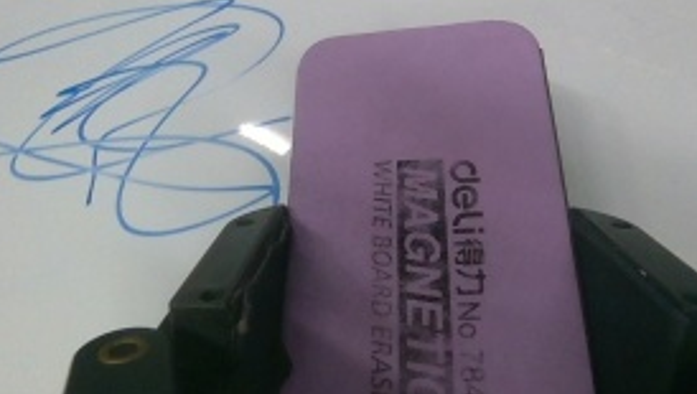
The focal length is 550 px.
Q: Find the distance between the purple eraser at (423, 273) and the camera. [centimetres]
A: About 8.0 cm.
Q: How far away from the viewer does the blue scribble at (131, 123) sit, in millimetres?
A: About 157 mm.
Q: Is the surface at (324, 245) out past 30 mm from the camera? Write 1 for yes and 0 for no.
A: 1
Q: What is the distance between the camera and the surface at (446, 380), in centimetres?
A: About 7.5 cm.
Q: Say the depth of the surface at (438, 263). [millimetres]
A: About 80 mm.
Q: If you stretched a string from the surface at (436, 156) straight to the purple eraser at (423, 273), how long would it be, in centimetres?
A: About 1.9 cm.
